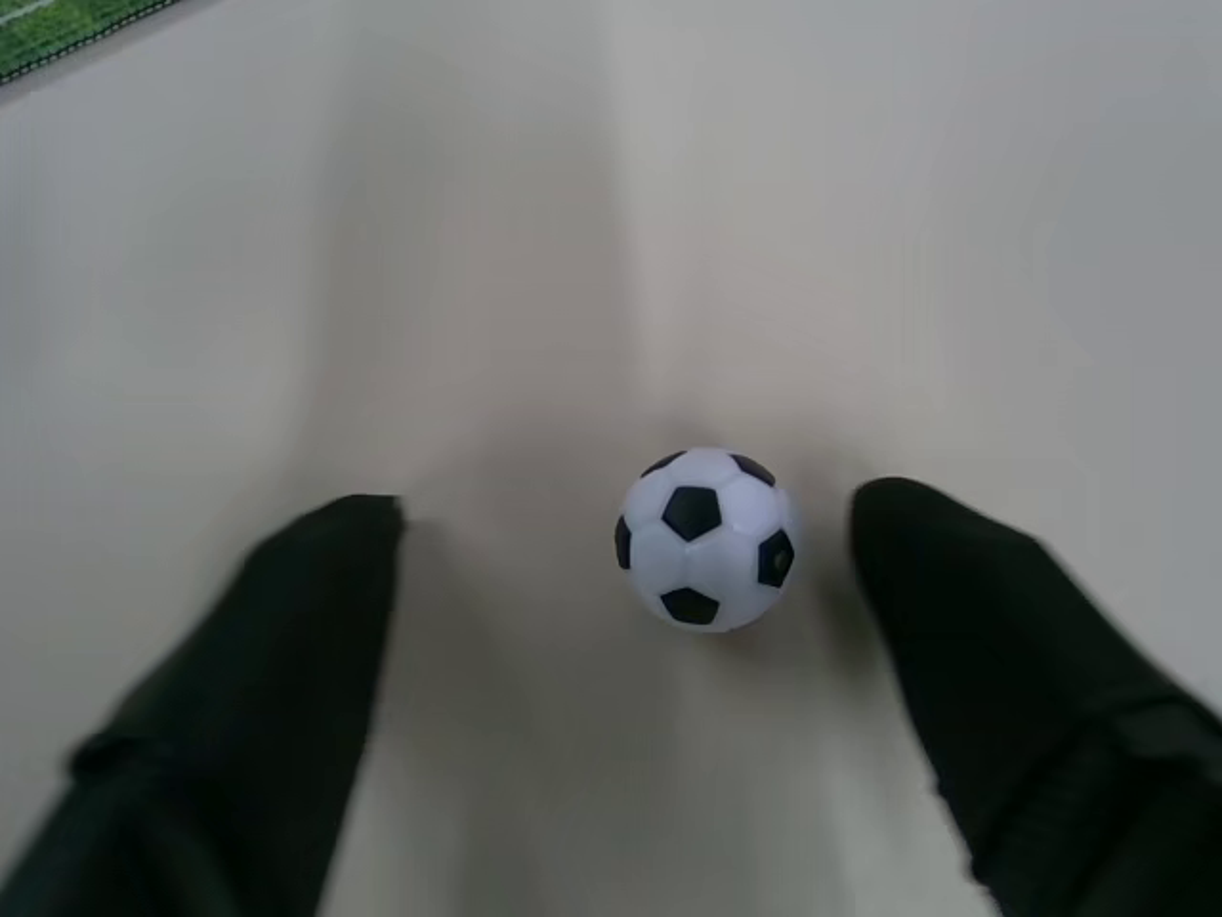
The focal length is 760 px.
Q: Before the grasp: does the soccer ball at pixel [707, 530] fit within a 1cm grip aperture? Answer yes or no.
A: no
